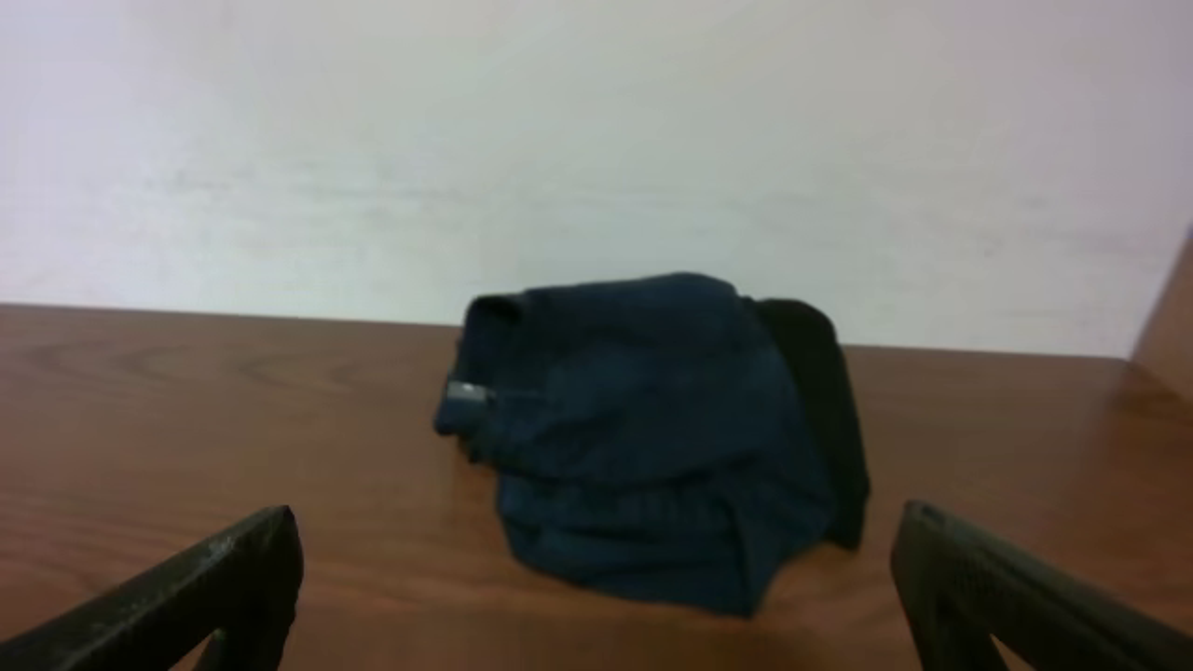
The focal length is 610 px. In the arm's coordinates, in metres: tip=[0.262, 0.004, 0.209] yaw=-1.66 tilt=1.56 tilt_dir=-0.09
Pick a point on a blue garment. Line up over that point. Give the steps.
Blue garment: pixel (623, 401)
Going straight down, the gripper lands: below the picture
Error right in the picture ≈ 0.023 m
Error up in the picture ≈ 0.293 m
Picture right, in the arm's axes = (cos(yaw), sin(yaw)) = (cos(-1.66), sin(-1.66)) = (-0.089, -0.996)
Picture up, in the arm's axes = (-sin(yaw), cos(yaw)) = (0.996, -0.089)
Move = error right * picture right + error up * picture up = 0.023 * (-0.089, -0.996) + 0.293 * (0.996, -0.089) = (0.290, -0.049) m
Goal = tip + move = (0.262, 0.004) + (0.290, -0.049) = (0.552, -0.045) m
Distance to move = sqrt(0.290^2 + (-0.049)^2) = 0.294 m
Already lined up (within 0.02 m)? 0.294 >= 0.02, so no
